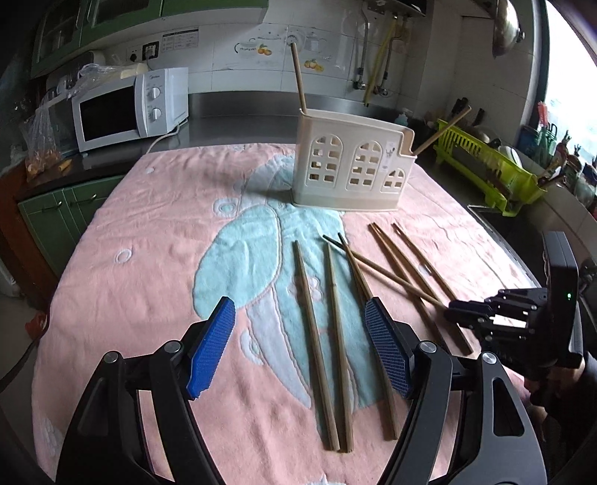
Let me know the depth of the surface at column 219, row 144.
0.580 metres, roughly.

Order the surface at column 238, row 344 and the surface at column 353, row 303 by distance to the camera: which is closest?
The surface at column 238, row 344 is closest.

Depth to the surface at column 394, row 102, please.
Roughly 1.041 metres from the viewpoint.

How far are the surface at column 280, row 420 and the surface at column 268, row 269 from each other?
Approximately 0.163 metres.

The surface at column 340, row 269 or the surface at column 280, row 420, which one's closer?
That's the surface at column 280, row 420.

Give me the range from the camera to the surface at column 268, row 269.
That's 0.259 metres.

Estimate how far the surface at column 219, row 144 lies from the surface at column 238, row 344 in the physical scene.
approx 0.564 metres

